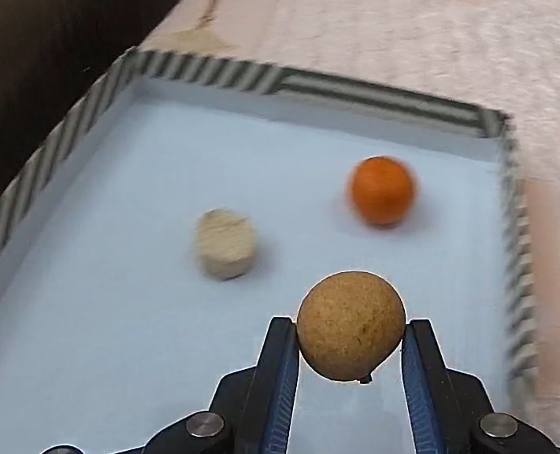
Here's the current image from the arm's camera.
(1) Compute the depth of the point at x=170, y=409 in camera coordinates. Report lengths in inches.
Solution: 6.8 inches
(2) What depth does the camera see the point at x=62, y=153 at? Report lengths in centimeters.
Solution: 22.8 centimeters
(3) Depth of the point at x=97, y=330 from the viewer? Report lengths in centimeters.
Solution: 19.2 centimeters
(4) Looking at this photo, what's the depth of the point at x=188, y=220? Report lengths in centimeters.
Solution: 23.0 centimeters
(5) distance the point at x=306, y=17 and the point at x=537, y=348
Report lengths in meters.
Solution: 0.308 meters
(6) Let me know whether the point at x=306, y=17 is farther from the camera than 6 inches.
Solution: yes
